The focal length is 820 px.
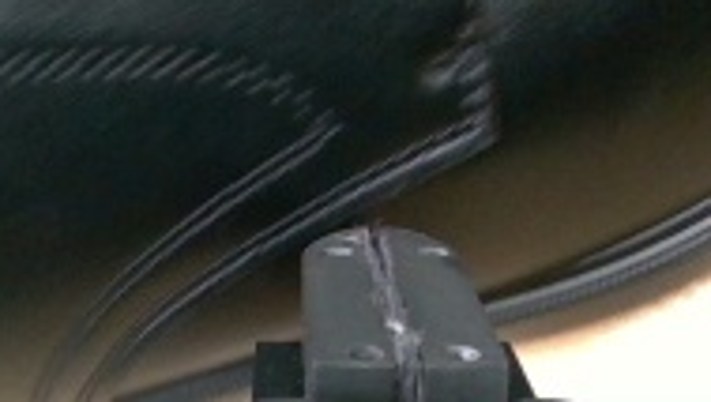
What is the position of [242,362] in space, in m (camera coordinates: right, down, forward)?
(-0.021, 0.030, 0.151)

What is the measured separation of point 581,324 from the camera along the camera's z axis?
0.162 meters

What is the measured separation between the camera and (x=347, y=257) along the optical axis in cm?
10.7

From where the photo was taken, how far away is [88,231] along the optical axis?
12.8 centimetres

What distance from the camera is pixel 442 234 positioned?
0.441 feet

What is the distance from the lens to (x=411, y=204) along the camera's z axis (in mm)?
126

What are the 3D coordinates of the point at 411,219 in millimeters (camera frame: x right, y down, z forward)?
(9, 3, 129)

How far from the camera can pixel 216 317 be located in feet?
0.448

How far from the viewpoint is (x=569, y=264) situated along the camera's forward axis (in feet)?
0.509

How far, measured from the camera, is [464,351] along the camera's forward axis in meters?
0.082

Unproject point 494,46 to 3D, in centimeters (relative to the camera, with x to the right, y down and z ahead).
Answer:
(2.1, -2.4, 13.0)

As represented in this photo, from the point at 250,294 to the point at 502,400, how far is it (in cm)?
6.3

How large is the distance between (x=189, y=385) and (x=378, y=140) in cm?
6.5

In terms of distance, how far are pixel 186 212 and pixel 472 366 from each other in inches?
2.63

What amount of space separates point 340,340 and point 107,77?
58 millimetres

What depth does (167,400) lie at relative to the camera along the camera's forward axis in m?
0.155
